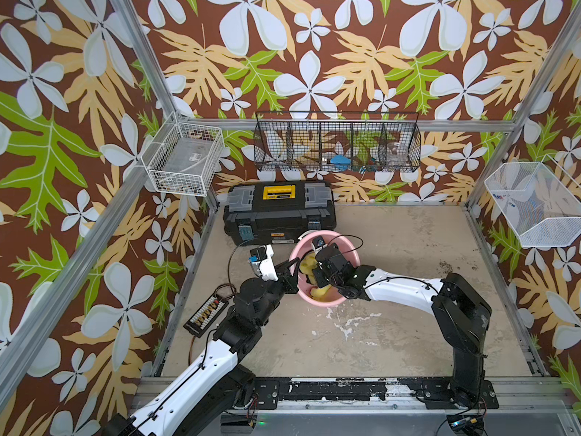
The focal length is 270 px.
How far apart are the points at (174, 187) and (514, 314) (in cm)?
121.2
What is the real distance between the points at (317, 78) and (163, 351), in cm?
100.8
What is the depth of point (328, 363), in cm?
81.3
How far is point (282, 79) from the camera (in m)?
0.843
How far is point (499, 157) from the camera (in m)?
1.053
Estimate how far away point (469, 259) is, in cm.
104.6
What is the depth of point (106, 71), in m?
0.656
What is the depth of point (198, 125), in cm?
92.5
